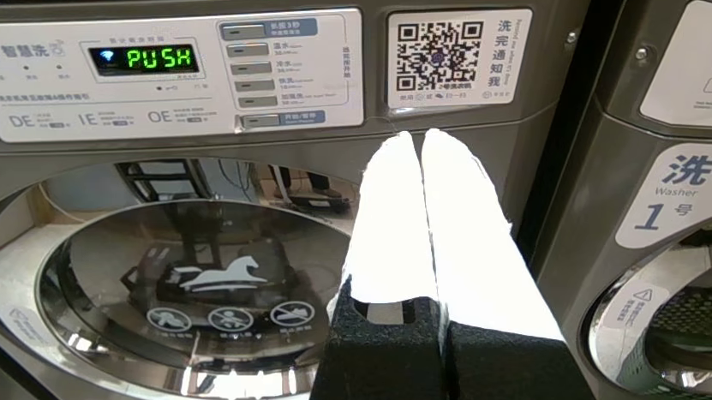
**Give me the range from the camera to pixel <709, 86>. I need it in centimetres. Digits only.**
39.4

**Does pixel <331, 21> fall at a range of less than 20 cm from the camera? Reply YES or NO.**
NO

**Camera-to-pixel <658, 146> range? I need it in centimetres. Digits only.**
44.4

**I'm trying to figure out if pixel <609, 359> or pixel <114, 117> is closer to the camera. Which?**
pixel <114, 117>

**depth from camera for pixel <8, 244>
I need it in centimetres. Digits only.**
54.9

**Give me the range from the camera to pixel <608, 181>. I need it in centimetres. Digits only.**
49.3

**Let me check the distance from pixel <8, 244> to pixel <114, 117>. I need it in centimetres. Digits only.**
23.2

